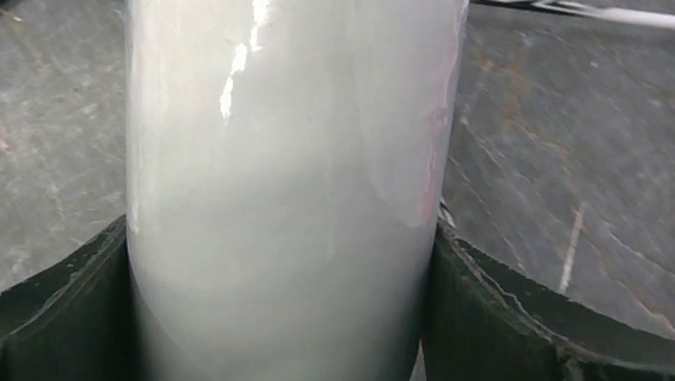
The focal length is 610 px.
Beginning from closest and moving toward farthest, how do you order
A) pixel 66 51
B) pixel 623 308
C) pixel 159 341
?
pixel 159 341, pixel 66 51, pixel 623 308

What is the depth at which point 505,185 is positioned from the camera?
1.069 feet

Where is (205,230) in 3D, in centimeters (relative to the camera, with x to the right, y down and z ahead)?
(-2.2, 0.6, 9.8)

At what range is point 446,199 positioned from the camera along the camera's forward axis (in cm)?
32.1

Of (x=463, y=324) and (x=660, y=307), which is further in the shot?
(x=660, y=307)

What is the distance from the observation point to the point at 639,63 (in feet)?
1.12

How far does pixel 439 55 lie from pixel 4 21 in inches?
11.10

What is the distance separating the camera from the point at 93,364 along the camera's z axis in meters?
0.10

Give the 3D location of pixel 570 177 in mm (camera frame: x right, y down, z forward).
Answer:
(122, -7, 331)

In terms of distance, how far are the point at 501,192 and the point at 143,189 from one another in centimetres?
25.2

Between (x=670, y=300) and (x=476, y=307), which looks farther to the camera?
(x=670, y=300)

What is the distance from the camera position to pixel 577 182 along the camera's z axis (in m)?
0.33

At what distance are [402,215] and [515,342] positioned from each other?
0.03 m

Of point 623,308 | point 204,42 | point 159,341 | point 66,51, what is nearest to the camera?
point 204,42

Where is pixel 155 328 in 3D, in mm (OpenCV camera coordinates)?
(-33, 25, 109)

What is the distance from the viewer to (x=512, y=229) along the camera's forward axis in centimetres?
32.5

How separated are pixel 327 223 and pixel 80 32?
0.26 meters

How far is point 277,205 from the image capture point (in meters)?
0.10

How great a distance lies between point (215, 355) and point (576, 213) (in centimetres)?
26.9

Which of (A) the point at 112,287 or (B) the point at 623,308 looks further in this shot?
(B) the point at 623,308

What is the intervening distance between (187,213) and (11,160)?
24.1cm

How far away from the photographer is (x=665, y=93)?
342 millimetres

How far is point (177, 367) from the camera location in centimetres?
10.8
